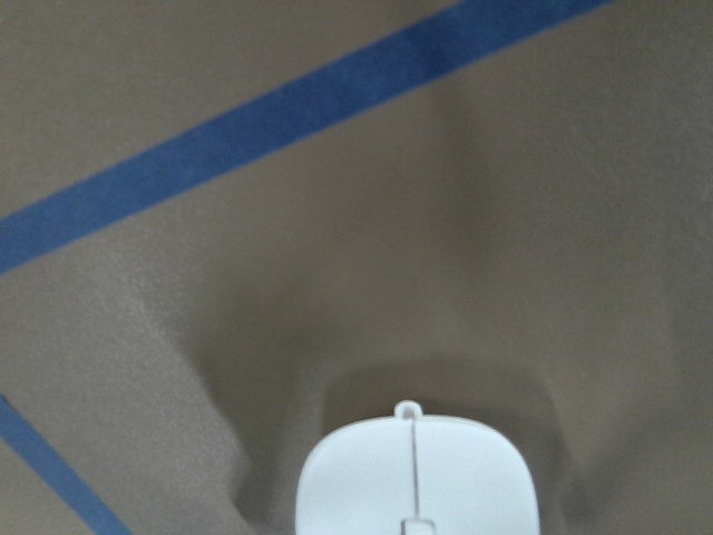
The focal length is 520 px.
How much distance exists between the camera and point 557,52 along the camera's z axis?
0.100 metres

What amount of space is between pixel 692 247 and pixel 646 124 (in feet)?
0.104

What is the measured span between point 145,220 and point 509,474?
108 mm

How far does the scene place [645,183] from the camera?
110mm

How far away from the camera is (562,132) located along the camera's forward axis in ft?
0.345

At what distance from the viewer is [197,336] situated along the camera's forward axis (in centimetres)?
13.0

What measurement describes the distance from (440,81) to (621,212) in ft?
0.160

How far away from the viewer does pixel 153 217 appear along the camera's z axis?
11.5 centimetres

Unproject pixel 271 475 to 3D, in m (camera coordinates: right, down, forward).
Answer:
(-0.025, 0.061, 0.152)

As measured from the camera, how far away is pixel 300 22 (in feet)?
0.314

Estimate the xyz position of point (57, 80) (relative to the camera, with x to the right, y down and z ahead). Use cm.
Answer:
(-5.9, -3.7, 10.2)

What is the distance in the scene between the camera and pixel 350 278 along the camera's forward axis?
119 millimetres

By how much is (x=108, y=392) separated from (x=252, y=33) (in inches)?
3.95

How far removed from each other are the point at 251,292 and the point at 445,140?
5.6cm

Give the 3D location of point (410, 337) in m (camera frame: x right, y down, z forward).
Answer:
(0.013, 0.016, 0.126)

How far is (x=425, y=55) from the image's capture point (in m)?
0.100

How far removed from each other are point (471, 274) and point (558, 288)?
2.1cm

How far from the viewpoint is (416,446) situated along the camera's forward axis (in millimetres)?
131

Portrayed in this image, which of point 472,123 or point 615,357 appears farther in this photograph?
point 615,357

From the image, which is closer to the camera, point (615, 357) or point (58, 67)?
point (58, 67)
